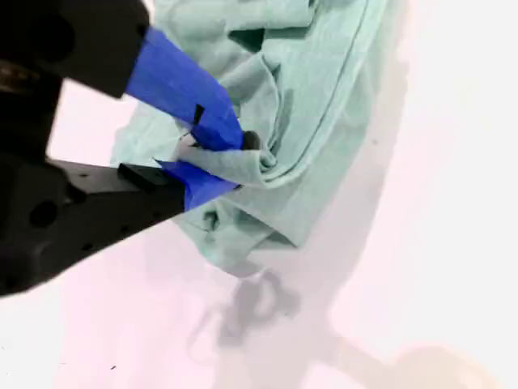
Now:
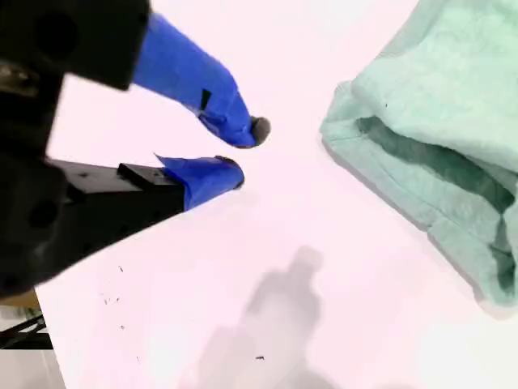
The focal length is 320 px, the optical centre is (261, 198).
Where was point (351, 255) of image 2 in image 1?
[181, 286]
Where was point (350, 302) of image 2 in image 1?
[190, 317]
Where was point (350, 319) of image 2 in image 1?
[193, 328]
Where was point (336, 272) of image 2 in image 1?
[178, 300]
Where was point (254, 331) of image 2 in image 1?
[154, 358]
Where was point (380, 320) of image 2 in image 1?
[205, 322]
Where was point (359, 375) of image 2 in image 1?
[207, 362]
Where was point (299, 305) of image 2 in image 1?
[168, 330]
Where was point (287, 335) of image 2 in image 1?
[169, 353]
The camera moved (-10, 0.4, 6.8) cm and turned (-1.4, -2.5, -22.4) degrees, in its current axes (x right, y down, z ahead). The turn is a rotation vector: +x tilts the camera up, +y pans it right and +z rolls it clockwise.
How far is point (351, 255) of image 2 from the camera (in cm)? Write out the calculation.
In image 1: (181, 286)
Lens distortion: small
With the camera's turn undone = (181, 286) rotated by (1.4, 2.5, 22.4) degrees = (170, 243)
Parallax in x = 170 − 351 = -181 px
Pixels from centre = 170 − 261 = -91 px
Depth = (focal length × move right − pixels from centre × move ahead) / parallax = (320 × (-10) − (-91) × 6.8) / (-181) = (-3200 − (-618.8)) / (-181) = -2581.2 / (-181) = 14.3 cm
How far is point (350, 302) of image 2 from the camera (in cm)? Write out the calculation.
In image 1: (190, 317)
Lens distortion: small
With the camera's turn undone = (190, 317) rotated by (1.4, 2.5, 22.4) degrees = (167, 275)
Parallax in x = 167 − 350 = -183 px
Pixels from centre = 167 − 261 = -94 px
Depth = (focal length × move right − pixels from centre × move ahead) / parallax = (320 × (-10) − (-94) × 6.8) / (-183) = (-3200 − (-639.2)) / (-183) = -2560.8 / (-183) = 14.0 cm
